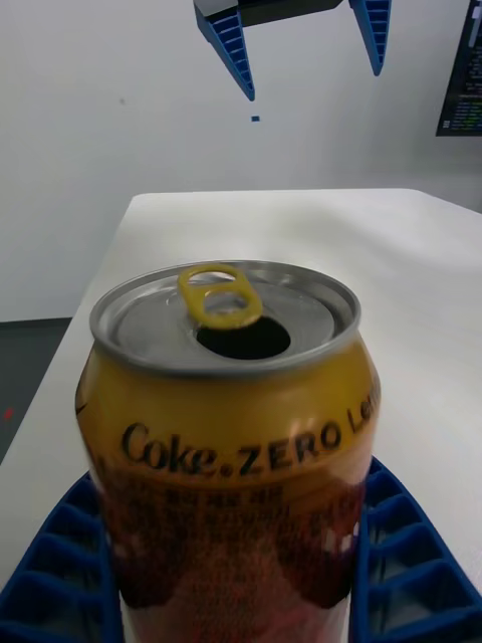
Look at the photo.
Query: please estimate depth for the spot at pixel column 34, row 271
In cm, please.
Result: About 170.7 cm from the camera.
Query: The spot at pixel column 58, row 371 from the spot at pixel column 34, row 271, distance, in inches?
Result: Approximately 64.7 in.
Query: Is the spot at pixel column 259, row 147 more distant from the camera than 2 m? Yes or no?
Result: No
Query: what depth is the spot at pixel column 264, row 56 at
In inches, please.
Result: 53.3 in, roughly.
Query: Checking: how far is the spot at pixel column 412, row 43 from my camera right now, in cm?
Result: Somewhere near 138.1 cm.
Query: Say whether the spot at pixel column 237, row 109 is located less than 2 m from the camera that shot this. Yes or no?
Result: Yes
